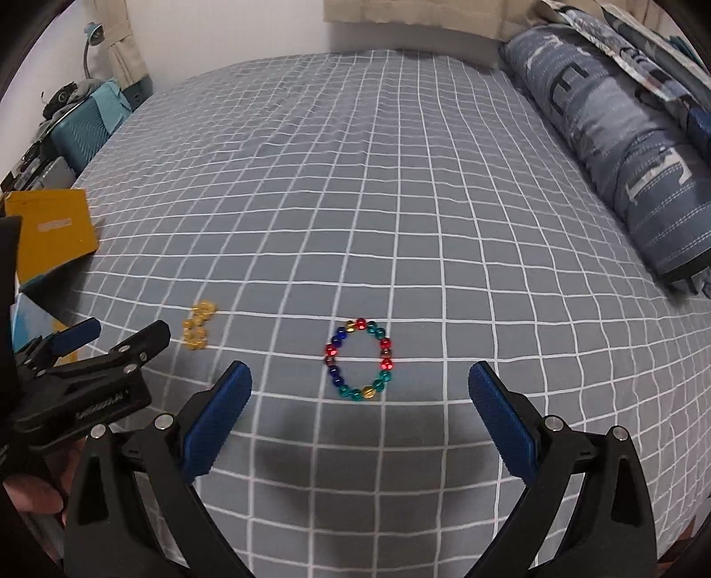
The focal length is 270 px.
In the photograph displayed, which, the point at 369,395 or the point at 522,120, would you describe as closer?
the point at 369,395

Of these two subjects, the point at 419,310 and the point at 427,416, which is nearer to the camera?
the point at 427,416

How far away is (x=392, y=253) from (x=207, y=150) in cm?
45.6

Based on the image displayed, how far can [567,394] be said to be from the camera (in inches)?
7.53

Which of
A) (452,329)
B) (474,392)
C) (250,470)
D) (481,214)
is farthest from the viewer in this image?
(481,214)

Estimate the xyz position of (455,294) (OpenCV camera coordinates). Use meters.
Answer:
(0.090, 0.004, 0.256)

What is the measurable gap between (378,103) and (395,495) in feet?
2.213

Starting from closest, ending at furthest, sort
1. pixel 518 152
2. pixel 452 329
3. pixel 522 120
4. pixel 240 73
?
1. pixel 452 329
2. pixel 518 152
3. pixel 522 120
4. pixel 240 73

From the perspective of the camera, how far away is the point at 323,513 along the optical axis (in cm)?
15.3

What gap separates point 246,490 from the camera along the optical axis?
0.519 ft

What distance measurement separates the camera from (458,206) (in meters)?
0.334

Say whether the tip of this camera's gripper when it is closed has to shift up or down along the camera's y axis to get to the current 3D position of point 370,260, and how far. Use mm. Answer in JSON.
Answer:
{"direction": "up", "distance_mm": 66}

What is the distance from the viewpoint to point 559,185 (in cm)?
37.9

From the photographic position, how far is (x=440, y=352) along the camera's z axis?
223 mm

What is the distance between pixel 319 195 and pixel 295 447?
0.292m

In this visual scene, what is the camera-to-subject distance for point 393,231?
30.4 centimetres

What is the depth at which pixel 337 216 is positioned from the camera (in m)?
0.319

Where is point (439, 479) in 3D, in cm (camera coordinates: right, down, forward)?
(5.8, 14.4, 16.7)

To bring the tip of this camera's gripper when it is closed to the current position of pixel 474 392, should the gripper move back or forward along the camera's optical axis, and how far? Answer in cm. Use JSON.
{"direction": "back", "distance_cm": 2.5}

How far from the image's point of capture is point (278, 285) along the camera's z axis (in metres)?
0.263

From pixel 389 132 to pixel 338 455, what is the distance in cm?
49.9

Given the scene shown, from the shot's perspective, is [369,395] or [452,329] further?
[452,329]

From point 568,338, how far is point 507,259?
113mm

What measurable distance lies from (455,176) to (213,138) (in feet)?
1.661

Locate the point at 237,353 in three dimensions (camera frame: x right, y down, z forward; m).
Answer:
(-0.112, 0.057, 0.221)

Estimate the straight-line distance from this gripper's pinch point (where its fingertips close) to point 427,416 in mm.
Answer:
102

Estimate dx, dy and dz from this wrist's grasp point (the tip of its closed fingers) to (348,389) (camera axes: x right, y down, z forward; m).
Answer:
(-0.013, 0.041, 0.076)
